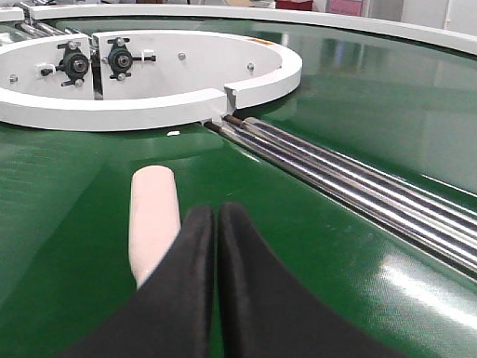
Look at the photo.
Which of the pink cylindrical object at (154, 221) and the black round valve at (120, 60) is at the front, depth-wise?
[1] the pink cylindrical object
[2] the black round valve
1

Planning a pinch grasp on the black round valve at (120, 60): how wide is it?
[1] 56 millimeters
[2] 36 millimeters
1

